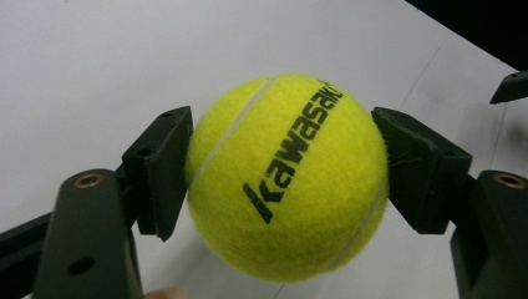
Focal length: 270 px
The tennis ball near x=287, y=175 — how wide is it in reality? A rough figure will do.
7 cm.
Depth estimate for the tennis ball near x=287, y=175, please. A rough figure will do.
8 cm.
